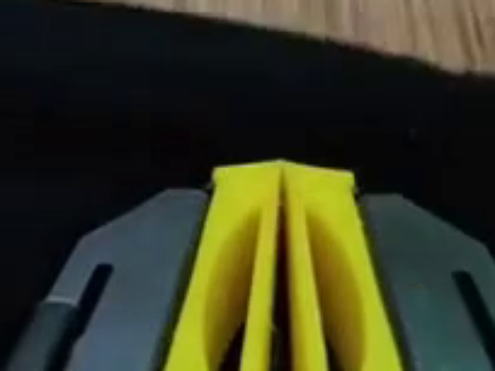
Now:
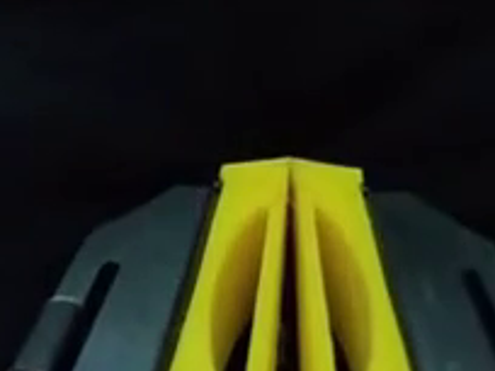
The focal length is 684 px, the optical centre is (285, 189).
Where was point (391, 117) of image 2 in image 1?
out of view
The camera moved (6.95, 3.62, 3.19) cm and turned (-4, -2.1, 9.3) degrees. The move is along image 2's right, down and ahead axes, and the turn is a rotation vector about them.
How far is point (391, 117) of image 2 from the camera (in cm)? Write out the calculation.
Same point in image 1: out of view, so can't triangulate
Depth by eye ~ 16.7 cm
